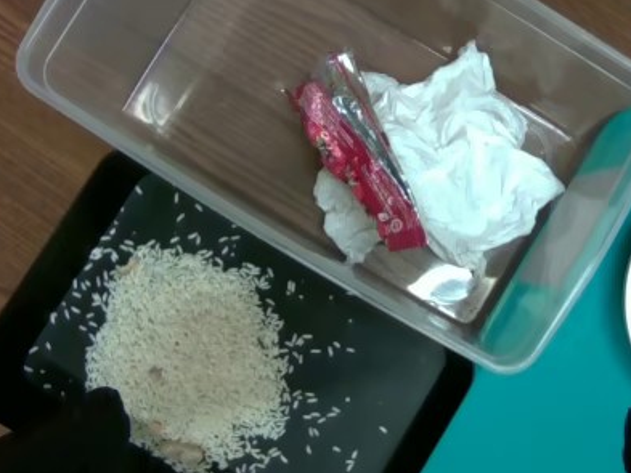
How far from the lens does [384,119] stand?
0.331 m

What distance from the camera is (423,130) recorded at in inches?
13.05

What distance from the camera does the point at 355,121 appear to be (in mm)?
321

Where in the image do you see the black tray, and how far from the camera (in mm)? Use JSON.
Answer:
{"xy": [40, 343], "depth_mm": 375}

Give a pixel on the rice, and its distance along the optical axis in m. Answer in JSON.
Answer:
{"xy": [191, 351], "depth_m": 0.367}

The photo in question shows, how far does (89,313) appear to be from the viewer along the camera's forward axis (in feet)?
1.225

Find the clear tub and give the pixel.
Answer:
(105, 63)

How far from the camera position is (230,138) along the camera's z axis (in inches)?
14.92

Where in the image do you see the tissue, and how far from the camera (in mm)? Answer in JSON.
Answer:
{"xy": [466, 153], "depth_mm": 334}

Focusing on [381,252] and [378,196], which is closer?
[378,196]

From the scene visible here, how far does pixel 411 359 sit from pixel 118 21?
28.6 centimetres

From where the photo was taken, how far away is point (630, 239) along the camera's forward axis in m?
0.353

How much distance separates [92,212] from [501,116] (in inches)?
11.11

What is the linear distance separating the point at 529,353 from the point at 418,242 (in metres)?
0.093

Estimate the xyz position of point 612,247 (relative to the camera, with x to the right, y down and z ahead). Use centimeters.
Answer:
(21.5, 0.8, 35.4)

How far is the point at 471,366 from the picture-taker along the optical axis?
355 millimetres

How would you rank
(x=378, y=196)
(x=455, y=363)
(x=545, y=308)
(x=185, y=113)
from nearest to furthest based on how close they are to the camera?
(x=545, y=308) → (x=378, y=196) → (x=455, y=363) → (x=185, y=113)

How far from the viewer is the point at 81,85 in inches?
12.73

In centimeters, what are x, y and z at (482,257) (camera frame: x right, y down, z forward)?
(11.6, 1.4, 35.0)

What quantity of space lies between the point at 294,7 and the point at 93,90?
5.88 inches

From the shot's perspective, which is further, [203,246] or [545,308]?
[203,246]
